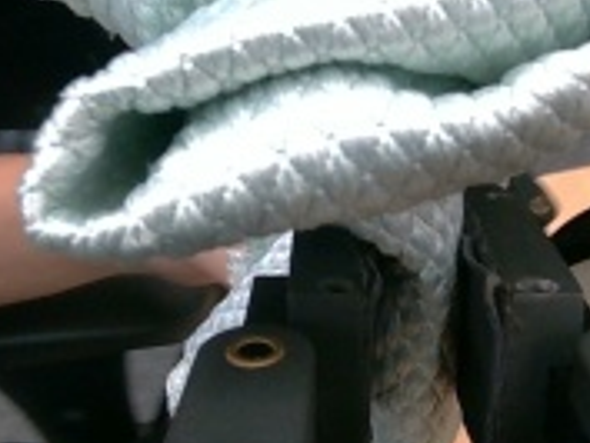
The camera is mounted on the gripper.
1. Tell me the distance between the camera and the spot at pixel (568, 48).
Its depth is about 70 millimeters.
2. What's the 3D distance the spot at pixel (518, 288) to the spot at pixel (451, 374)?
approx 24 millimeters
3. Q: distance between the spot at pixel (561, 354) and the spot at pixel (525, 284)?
It's about 8 millimeters.
